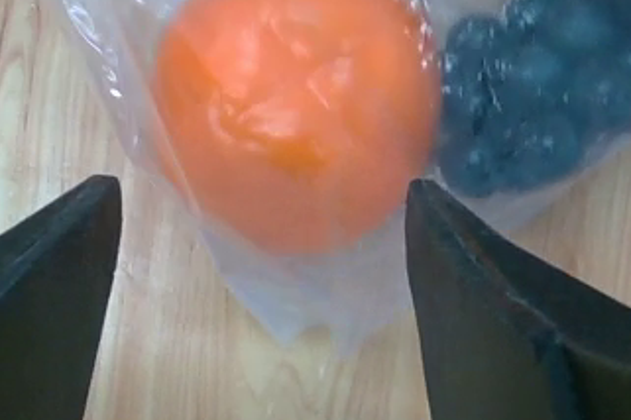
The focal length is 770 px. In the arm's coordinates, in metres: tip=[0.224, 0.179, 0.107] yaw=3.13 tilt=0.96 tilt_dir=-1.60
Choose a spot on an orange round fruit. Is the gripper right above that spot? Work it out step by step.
Orange round fruit: pixel (295, 83)
Spot straight below the gripper: (263, 193)
Offset right in the picture ≈ 0.008 m
Offset up in the picture ≈ 0.027 m
Picture right, in the arm's axes = (cos(yaw), sin(yaw)) = (cos(3.13), sin(3.13)) = (-1.000, 0.012)
Picture up, in the arm's axes = (-sin(yaw), cos(yaw)) = (-0.012, -1.000)
Move = offset right · picture right + offset up · picture up = 0.008 · (-1.000, 0.012) + 0.027 · (-0.012, -1.000) = (-0.008, -0.027) m
Goal = tip + move = (0.224, 0.179) + (-0.008, -0.027) = (0.216, 0.152) m
Distance to move = √((-0.008)² + (-0.027)²) = 0.028 m
Lined up (within 0.02 m)? 0.028 ≥ 0.02, so no
